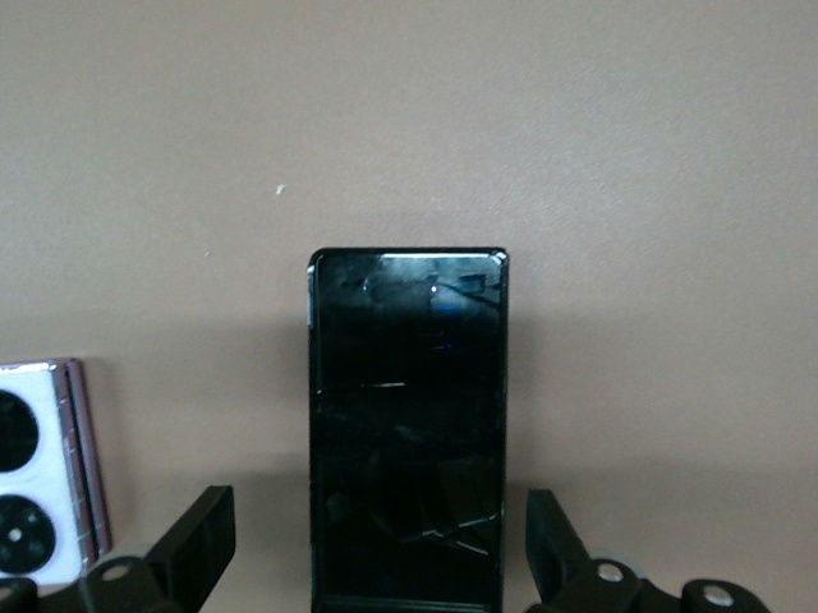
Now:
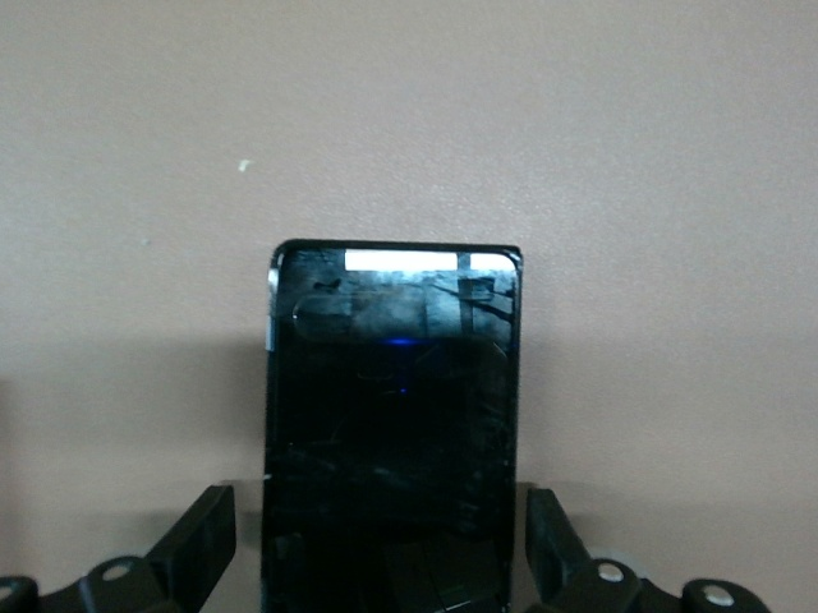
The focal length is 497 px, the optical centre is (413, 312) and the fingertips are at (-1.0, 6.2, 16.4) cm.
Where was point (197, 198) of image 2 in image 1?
[244, 217]
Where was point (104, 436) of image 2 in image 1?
[187, 403]
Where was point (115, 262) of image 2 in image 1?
[187, 270]
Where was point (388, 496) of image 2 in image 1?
[405, 447]
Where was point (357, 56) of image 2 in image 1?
[364, 94]
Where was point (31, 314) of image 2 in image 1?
[128, 312]
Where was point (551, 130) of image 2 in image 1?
[530, 146]
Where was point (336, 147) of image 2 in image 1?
[352, 170]
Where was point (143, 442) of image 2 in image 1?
[217, 408]
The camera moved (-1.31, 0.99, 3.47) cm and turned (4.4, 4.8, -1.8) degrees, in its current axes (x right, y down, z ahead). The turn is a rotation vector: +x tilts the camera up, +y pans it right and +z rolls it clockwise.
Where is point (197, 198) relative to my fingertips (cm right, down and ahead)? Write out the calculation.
Same point in image 1: (244, 217)
Lens distortion: small
With the camera's turn undone = (244, 217) rotated by (-4.4, -4.8, 1.8) degrees = (201, 248)
Parallax in y = 248 − 198 = 50 px
Pixels from centre = 248 − 312 = -64 px
Depth = (focal length × move down − pixels from centre × move ahead) / parallax = (497 × 0.99 − (-64) × 3.47) / 50 = (492.03 − (-222.08)) / 50 = 714.11 / 50 = 14.3 cm
Right of the camera = (x − centre x) × depth / focal length = (197 − 413) × 14.3 / 497 = -6.2 cm
Down from the camera = (y − centre y) × depth / focal length = (198 − 312) × 14.3 / 497 = -3.3 cm
From the fingertips = (right, down, depth) − fingertips = (-6.2, -3.3, 14.3) − (-1.0, 6.2, 16.4) = (-5.2, -9.5, -2.1) cm
Between the fingers? no
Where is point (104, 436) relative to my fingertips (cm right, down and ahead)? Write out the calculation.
Same point in image 1: (187, 403)
Lens distortion: small
With the camera's turn undone = (187, 403) rotated by (-4.4, -4.8, 1.8) degrees = (127, 440)
Parallax in x = 127 − 104 = 23 px
Pixels from centre = 127 − 413 = -286 px
Depth = (focal length × move right − pixels from centre × move ahead) / parallax = (497 × (-1.31) − (-286) × 3.47) / 23 = (-651.07 − (-992.42)) / 23 = 341.35 / 23 = 14.8 cm
Right of the camera = (x − centre x) × depth / focal length = (104 − 413) × 14.8 / 497 = -9.2 cm
Down from the camera = (y − centre y) × depth / focal length = (436 − 312) × 14.8 / 497 = 3.7 cm
From the fingertips = (right, down, depth) − fingertips = (-9.2, 3.7, 14.8) − (-1.0, 6.2, 16.4) = (-8.2, -2.5, -1.6) cm
Between the fingers? no
